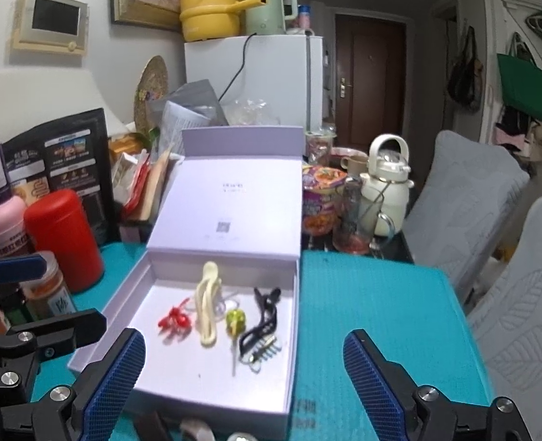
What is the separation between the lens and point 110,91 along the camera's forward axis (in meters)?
0.703

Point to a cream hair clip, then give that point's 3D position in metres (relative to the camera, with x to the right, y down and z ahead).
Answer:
(206, 309), at (-0.077, 0.107, 0.340)

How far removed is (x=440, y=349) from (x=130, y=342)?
35.9 centimetres

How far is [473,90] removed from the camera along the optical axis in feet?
5.063

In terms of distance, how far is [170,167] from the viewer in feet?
1.812

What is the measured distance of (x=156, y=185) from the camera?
0.497 meters

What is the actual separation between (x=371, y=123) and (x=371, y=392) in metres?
4.003

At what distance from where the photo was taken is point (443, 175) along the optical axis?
2.599 feet

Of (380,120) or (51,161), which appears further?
(380,120)

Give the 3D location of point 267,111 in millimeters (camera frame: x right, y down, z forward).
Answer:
(-6, -301, 782)

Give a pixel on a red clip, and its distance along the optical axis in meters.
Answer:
(174, 321), 0.330 meters

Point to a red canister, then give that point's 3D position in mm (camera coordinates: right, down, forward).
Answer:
[66,239], at (-298, 22, 359)

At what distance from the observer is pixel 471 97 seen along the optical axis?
1.573 metres

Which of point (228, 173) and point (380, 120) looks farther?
point (380, 120)

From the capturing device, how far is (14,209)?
33.5 cm

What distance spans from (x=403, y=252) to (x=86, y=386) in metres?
0.555

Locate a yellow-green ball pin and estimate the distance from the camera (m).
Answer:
[235,321], 0.331 m

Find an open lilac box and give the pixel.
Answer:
(290, 330)

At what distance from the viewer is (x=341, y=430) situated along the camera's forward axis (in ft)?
0.749

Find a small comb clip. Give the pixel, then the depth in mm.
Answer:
(268, 348), 316 mm

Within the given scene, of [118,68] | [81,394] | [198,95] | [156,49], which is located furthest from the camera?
[156,49]

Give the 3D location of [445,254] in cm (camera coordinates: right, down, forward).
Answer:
(44.9, 7.6, 66.0)

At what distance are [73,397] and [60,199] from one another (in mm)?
393
